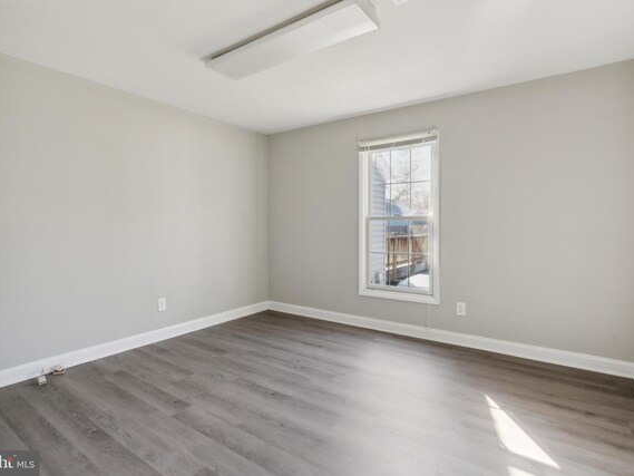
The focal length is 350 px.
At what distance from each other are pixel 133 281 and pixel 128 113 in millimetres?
1677

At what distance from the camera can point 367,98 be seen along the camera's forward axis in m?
3.56

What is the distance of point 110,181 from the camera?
130 inches

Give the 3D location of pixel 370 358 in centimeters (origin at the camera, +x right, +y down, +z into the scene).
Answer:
(49, 111, 319)

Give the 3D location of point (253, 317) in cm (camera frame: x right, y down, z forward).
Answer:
(-85, 106, 463)

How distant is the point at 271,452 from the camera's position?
188 cm

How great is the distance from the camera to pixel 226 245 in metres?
4.49

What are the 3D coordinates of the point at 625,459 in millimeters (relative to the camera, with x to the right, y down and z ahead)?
(1589, 1142, 1776)

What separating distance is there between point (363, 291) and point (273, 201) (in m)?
1.87

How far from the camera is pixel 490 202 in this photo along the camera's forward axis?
3.31 meters

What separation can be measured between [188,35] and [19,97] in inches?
60.7

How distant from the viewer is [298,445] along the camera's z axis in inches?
76.1

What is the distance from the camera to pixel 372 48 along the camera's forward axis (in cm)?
255

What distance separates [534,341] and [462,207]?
1.38 metres

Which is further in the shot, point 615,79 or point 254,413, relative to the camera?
point 615,79

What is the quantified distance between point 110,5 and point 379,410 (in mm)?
3034

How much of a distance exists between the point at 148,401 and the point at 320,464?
1355mm

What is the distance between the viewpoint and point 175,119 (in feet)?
12.7

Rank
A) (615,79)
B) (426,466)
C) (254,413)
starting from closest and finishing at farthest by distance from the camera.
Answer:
1. (426,466)
2. (254,413)
3. (615,79)

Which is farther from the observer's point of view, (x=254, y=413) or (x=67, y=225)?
(x=67, y=225)

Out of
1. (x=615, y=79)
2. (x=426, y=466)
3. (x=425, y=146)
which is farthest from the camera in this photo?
(x=425, y=146)

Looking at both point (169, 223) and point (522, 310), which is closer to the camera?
point (522, 310)

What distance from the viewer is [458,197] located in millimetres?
3495
